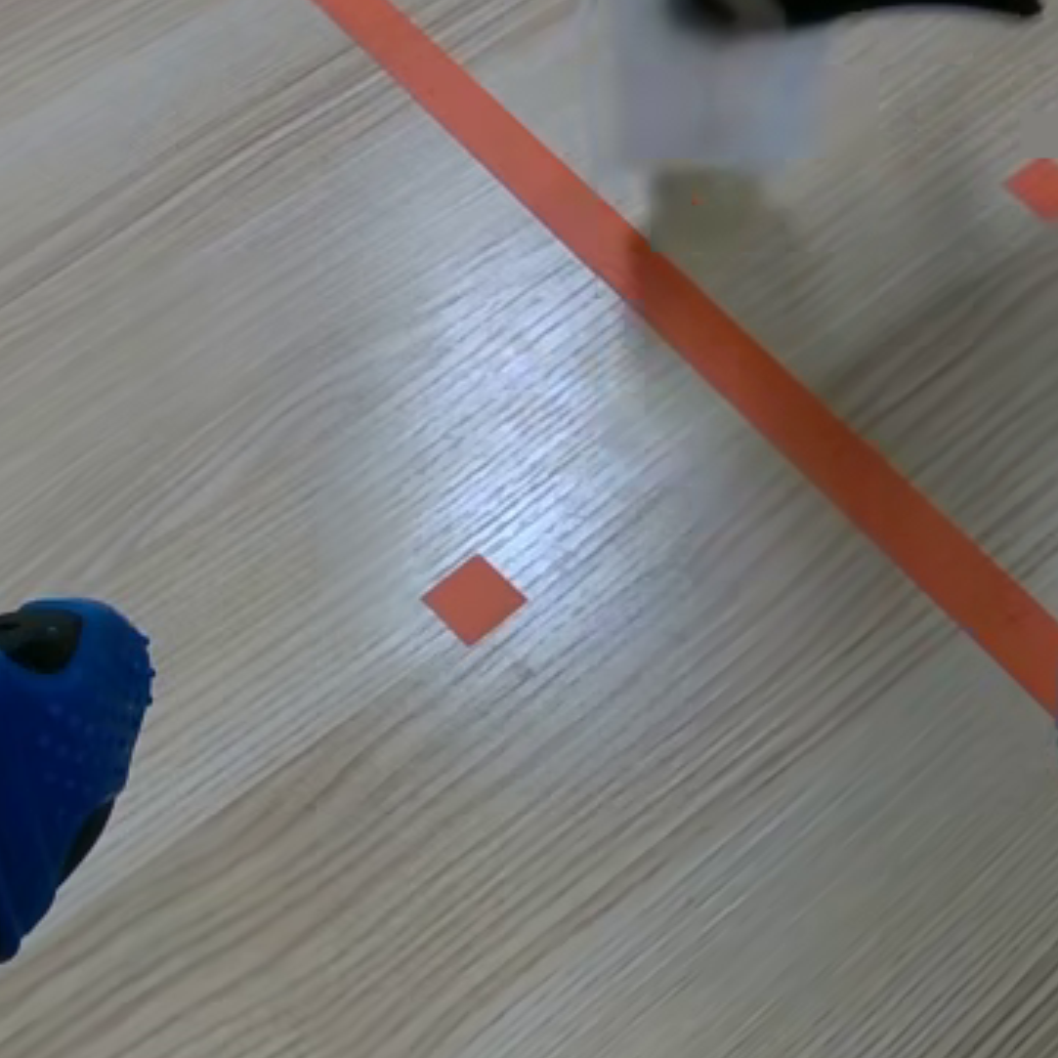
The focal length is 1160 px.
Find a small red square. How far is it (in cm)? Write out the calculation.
Pixel: (476, 596)
Endpoints: (446, 622), (502, 574)
Apparent span = √((502 - 446)² + (622 - 574)²) = 74 px
Physical span ≈ 2.0 cm
Distance = focal length · physical span / apparent span = 1160 · 2.0 / 74 = 31.4 cm
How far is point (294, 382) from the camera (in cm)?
33.8
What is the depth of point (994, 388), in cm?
32.0
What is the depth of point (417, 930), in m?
0.274
